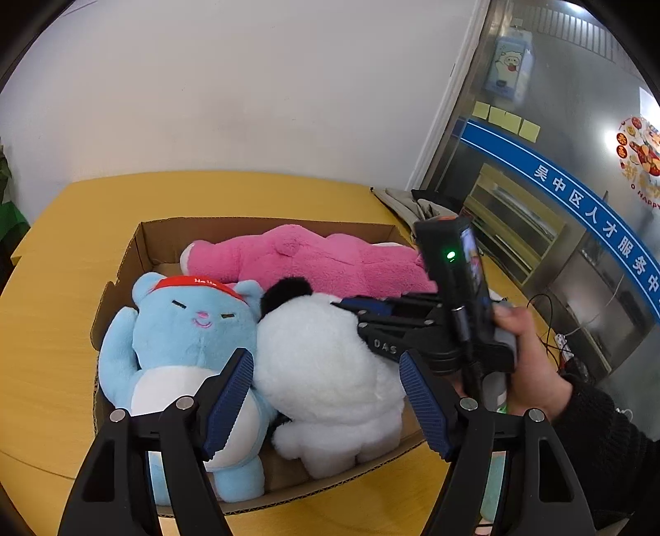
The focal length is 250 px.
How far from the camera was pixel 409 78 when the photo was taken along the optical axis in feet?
2.12

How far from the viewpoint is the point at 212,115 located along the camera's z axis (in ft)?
1.81

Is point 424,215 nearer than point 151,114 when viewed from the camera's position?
No

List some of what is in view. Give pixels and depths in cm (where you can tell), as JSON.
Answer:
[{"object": "pink plush", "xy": [314, 260], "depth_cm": 26.8}, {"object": "blue band", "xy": [578, 206]}, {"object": "red headband", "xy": [194, 282], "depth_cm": 18.1}, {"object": "open cardboard box", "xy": [264, 225]}]

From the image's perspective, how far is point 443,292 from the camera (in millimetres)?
137

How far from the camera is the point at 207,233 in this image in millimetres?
328

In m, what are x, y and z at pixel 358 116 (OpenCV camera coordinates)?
(0.107, -0.566, 0.718)

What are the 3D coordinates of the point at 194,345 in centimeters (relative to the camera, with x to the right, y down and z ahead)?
(-8.9, 4.1, 15.0)

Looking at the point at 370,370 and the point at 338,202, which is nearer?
the point at 370,370

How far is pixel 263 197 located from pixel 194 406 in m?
0.61

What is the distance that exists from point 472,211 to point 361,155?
19.74 inches

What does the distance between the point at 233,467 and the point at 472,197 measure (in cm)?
110.4

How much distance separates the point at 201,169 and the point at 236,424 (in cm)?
75.5

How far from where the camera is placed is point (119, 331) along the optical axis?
15.0 cm

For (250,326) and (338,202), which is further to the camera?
(338,202)

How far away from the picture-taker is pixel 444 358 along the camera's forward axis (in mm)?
137

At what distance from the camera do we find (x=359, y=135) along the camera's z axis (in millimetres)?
771

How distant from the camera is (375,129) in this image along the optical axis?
771 mm
